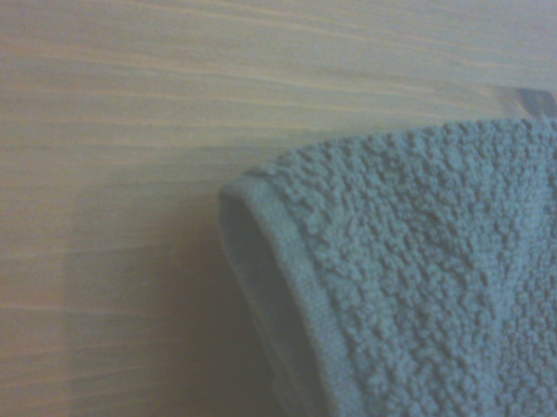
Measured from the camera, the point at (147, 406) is 11.9 centimeters away.
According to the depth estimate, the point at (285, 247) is 10.5 centimeters from the camera.
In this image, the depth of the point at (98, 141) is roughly 12.3 centimeters.
